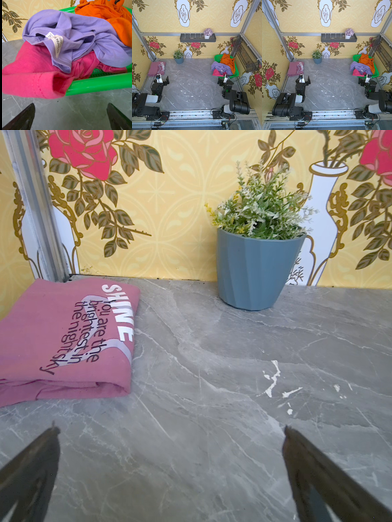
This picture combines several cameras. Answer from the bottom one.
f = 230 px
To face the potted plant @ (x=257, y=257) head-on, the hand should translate 5.2in right and 0.3in up.
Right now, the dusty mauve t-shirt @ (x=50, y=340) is 9.7in from the gripper tips.
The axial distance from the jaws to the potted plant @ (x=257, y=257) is 10.5in.
